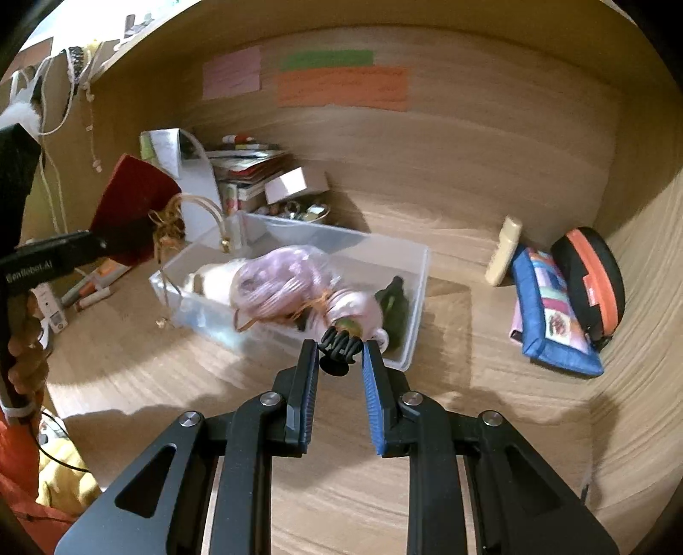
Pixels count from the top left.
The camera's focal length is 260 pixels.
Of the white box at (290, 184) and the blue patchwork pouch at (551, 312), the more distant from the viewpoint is the white box.
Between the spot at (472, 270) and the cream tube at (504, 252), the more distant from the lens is the spot at (472, 270).
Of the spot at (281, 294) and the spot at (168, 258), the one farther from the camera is the spot at (168, 258).
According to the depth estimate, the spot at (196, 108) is thirty-nine centimetres from the camera.
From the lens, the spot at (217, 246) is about thirty-one centimetres away.
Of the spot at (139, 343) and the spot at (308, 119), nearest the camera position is the spot at (139, 343).
